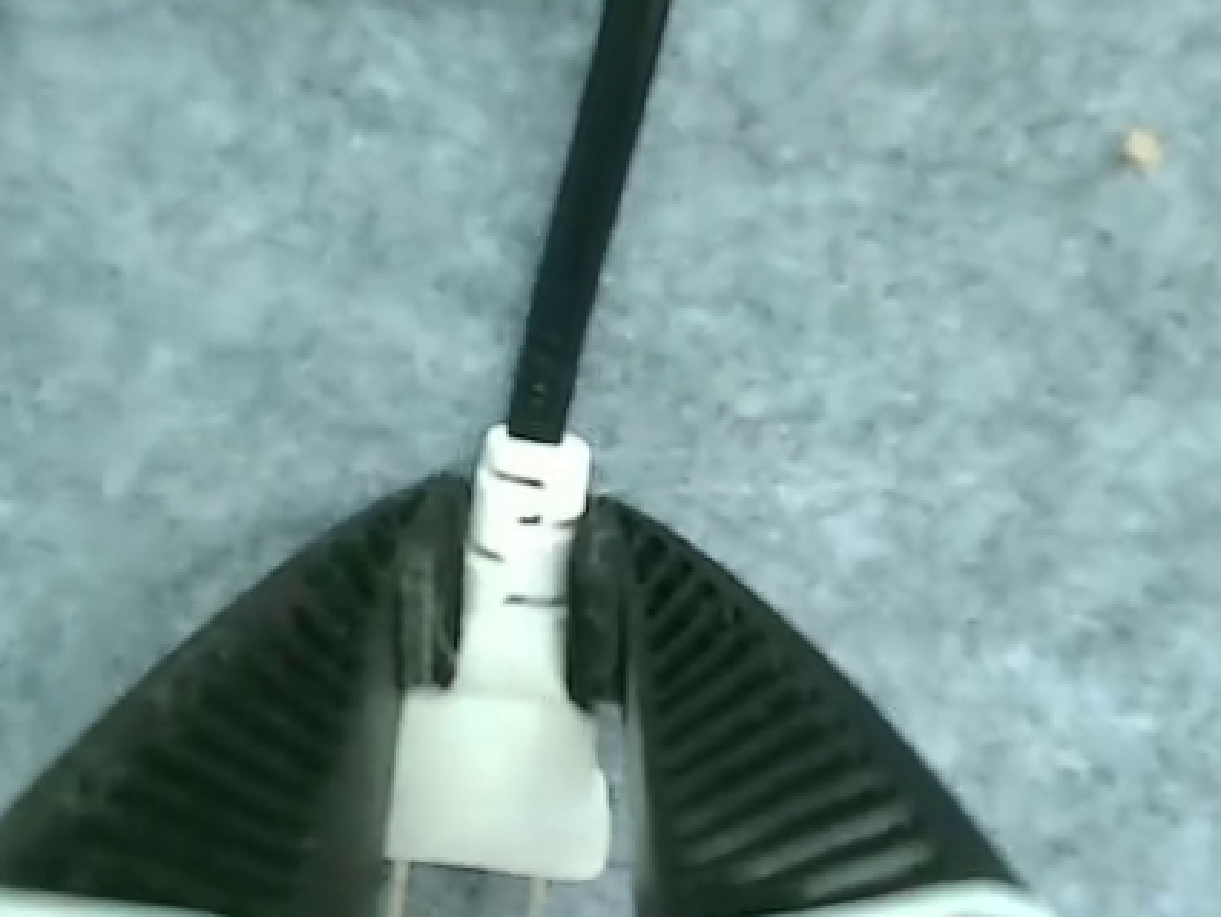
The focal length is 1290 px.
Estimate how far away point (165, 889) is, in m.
0.07
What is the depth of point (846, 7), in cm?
10.2
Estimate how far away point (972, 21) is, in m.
0.10
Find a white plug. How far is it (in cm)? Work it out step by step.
Location: (498, 777)
Endpoints: (494, 871), (539, 445)
Size in the image = sqrt((539 - 494)**2 + (871 - 445)**2) = 428 px
Real size ~ 3.8 cm
Depth = focal length * real size / size in the image = 1290 * 3.8 / 428 = 11.5 cm
